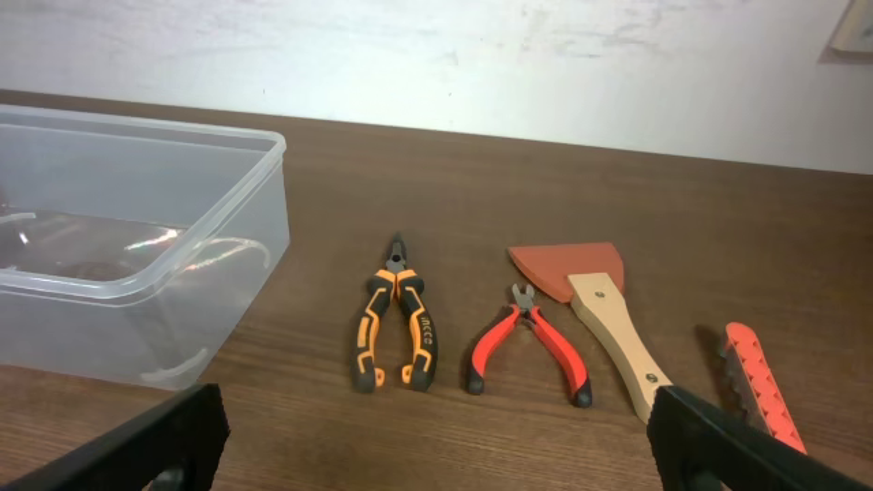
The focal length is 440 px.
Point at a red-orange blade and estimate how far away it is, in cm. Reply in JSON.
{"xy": [547, 263], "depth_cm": 37.2}
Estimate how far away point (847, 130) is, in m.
0.53
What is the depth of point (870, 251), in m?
0.42
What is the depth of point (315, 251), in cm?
39.2
